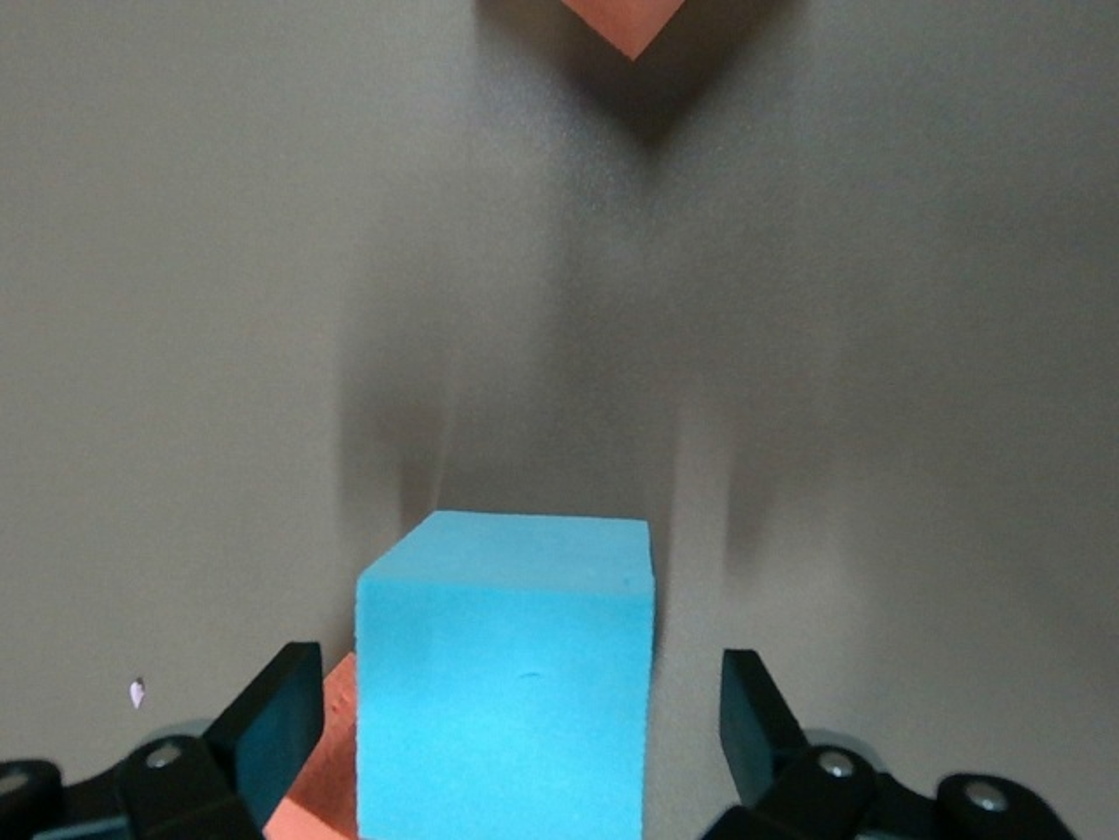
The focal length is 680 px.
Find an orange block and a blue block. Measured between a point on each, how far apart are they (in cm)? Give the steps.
Orange block: at (317, 809), depth ~ 15.0 cm
Blue block: at (507, 625), depth ~ 13.7 cm
Offset in the image plane ~ 6.3 cm
Depth offset = 15.0 - 13.7 = 1.3 cm
Total distance = sqrt(offset in the image plane**2 + depth offset**2) = sqrt(6.3**2 + 1.3**2) = 6.4 cm
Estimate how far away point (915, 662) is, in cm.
18.8
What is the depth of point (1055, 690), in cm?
18.5
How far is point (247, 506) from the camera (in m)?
0.204
